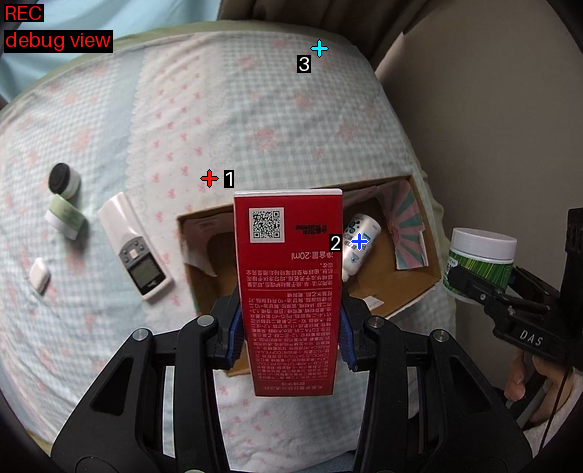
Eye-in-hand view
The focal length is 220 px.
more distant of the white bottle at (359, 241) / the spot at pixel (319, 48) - the spot at pixel (319, 48)
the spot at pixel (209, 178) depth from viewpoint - 0.32 meters
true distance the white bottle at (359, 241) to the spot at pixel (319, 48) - 0.49 meters
